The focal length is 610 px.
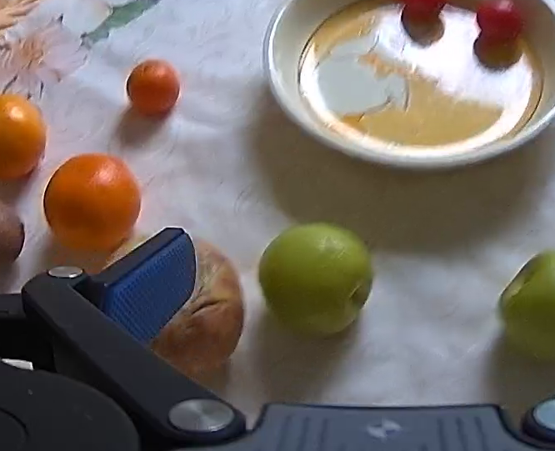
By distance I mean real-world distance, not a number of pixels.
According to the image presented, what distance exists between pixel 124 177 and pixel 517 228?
21.9cm

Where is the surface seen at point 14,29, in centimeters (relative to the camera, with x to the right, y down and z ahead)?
(-22.9, -15.3, 47.8)

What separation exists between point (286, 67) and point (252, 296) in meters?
0.150

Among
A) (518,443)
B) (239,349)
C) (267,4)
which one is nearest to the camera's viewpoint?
(518,443)

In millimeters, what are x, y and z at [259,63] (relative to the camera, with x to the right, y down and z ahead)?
(-13, -111, 419)

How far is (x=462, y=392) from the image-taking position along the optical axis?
0.284 m

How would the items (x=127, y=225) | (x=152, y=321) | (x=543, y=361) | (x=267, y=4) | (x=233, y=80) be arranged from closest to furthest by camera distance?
(x=152, y=321)
(x=543, y=361)
(x=127, y=225)
(x=233, y=80)
(x=267, y=4)

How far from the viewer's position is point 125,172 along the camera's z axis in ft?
1.133

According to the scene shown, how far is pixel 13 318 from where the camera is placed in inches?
3.56

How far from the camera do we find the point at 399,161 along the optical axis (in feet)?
1.044

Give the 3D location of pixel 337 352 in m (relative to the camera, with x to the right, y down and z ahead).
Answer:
(0.028, 0.064, 0.306)

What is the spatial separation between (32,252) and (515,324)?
0.275 m

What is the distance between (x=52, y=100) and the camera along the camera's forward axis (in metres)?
0.429

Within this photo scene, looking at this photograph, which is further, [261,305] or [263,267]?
[261,305]

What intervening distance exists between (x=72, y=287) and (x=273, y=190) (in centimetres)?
27.2

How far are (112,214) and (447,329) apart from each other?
0.184 metres

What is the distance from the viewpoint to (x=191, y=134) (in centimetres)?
39.3

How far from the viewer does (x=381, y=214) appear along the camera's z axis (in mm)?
343

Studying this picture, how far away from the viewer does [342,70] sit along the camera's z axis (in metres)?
0.397

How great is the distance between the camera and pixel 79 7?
19.14 inches

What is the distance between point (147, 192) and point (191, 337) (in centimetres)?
13.5

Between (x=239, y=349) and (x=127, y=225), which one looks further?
(x=127, y=225)
